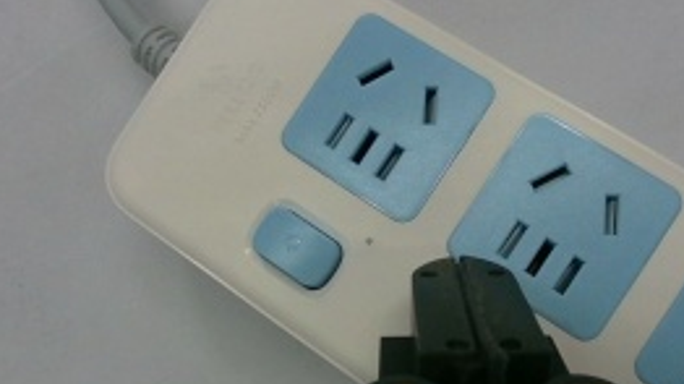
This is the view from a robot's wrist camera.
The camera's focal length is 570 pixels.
### Give me the longest visible dimension of the blue switch button located at (298, 241). I need it in cm. Answer in a sentence.
That's around 1.8 cm.

### What's the camera's distance to the power strip located at (199, 97), in cm? Answer in a sentence.
I'd say 12.4 cm.

### How wide is the blue switch button located at (298, 241), so I know how far to open the claw, in cm? Tell me briefly.
Approximately 1.1 cm.

### What is the direct line distance between the blue switch button located at (298, 241) and the power strip located at (199, 97), in cm? Tell me briefly.
Looks like 4.0 cm.

